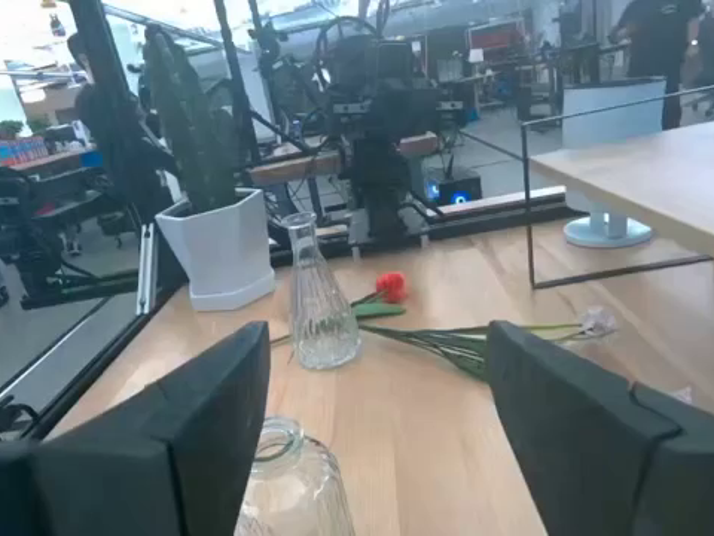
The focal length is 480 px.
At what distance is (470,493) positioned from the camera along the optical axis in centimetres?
29.8

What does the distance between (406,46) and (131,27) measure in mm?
433

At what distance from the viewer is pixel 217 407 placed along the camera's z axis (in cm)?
6.9

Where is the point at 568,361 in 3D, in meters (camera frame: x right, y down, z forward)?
(0.036, 0.016, 0.082)

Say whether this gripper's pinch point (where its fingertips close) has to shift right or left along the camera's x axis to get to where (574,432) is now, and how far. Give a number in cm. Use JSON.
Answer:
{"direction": "right", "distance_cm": 2.8}

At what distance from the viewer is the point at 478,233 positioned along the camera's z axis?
0.753m

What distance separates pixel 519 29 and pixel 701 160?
117.67 inches

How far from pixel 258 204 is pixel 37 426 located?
14.11 inches

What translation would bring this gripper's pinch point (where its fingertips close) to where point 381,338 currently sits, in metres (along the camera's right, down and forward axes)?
(0.019, 0.055, 0.391)

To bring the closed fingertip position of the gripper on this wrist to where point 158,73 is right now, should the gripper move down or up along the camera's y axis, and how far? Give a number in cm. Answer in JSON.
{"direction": "up", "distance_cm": 26.0}

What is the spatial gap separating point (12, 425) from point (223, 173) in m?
0.376

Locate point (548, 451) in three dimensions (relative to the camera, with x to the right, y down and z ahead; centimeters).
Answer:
(3.2, 3.1, 8.2)

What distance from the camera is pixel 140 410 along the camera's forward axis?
65mm

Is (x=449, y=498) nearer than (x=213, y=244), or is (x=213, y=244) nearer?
(x=449, y=498)

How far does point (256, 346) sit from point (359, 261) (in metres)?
0.642

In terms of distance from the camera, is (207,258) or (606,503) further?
(207,258)

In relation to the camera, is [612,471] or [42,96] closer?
[612,471]

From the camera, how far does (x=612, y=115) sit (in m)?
0.565

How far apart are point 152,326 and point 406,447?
0.439 meters

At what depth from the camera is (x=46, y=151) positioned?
117.74 inches

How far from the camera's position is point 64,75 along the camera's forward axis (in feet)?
11.678

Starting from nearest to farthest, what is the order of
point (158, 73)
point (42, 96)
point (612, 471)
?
point (612, 471)
point (158, 73)
point (42, 96)

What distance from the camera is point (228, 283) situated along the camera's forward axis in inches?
25.15

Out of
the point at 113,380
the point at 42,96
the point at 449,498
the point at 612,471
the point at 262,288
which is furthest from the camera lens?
the point at 42,96

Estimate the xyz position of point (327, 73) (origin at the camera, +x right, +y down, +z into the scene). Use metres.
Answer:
(-0.036, -0.237, 0.582)

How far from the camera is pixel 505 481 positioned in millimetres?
302

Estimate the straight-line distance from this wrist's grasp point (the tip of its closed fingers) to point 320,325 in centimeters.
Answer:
35.7
